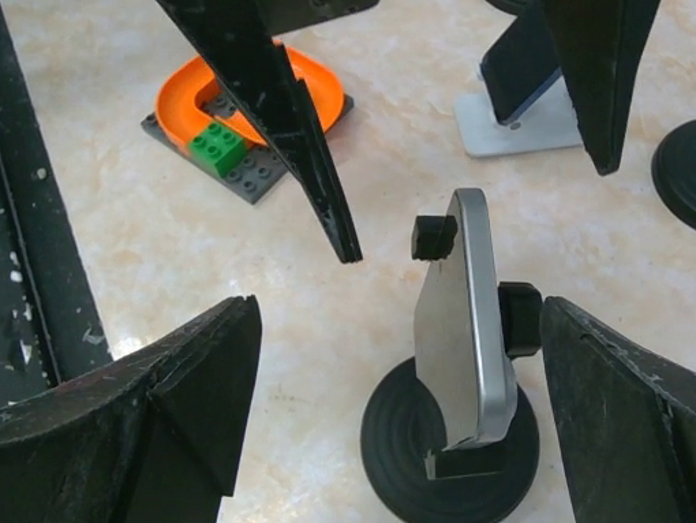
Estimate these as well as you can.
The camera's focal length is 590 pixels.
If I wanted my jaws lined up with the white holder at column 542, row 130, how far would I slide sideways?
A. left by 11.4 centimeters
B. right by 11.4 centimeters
B. right by 11.4 centimeters
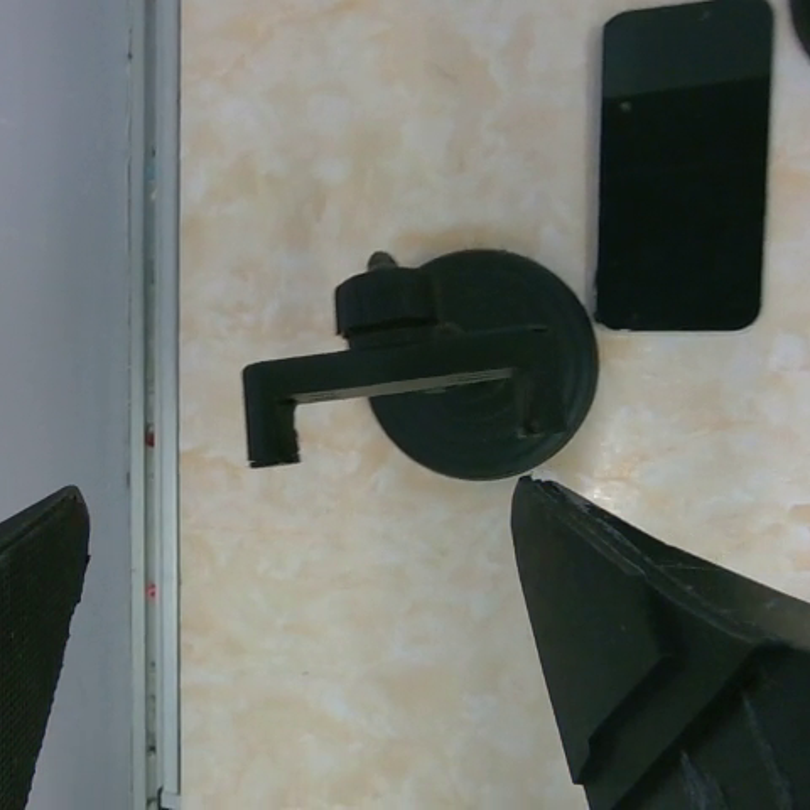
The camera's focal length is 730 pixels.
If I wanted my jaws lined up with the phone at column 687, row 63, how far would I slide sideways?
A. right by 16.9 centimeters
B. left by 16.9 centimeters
A. right by 16.9 centimeters
